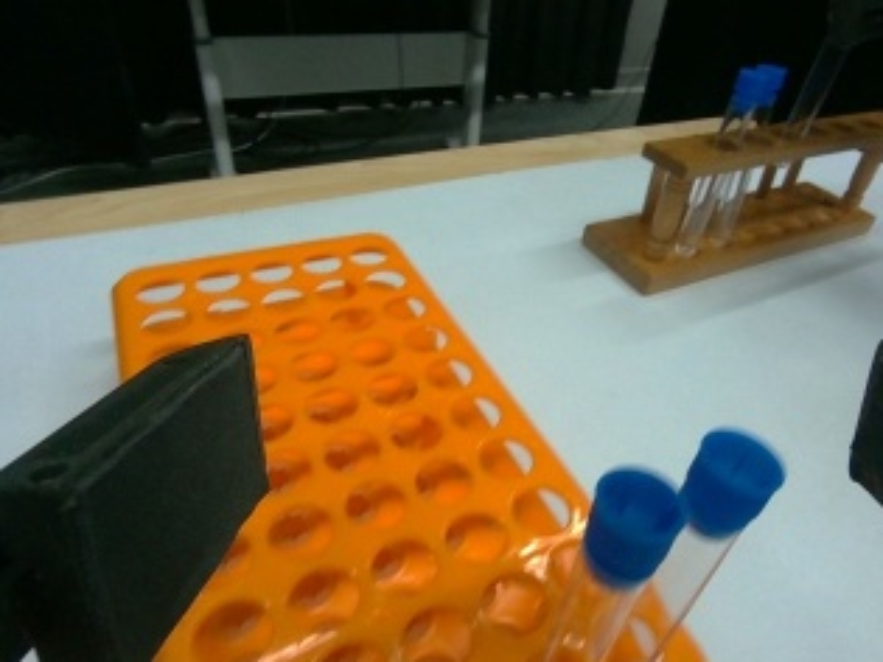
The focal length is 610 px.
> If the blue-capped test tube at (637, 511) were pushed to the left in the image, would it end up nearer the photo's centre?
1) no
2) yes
2) yes
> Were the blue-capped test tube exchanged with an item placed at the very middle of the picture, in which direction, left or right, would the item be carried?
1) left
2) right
2) right
